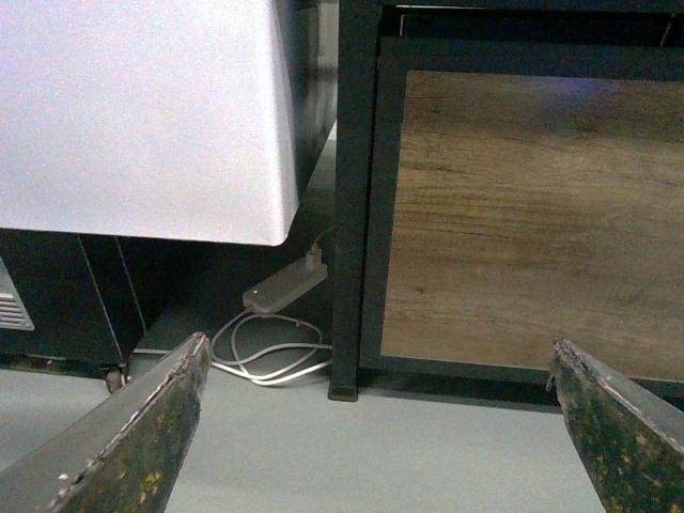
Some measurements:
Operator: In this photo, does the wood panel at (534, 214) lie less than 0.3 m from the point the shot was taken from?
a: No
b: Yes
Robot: a
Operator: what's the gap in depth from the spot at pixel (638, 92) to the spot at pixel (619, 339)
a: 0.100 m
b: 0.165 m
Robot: b
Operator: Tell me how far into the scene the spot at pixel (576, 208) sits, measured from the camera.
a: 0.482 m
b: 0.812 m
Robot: a
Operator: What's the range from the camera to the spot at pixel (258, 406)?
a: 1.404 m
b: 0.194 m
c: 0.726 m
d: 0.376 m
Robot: c
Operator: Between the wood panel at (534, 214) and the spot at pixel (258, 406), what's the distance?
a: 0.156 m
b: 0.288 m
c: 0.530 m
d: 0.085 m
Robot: c
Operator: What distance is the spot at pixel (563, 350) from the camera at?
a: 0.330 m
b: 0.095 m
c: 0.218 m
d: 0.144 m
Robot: b
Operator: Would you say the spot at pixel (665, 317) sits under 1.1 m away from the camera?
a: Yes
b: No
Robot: a
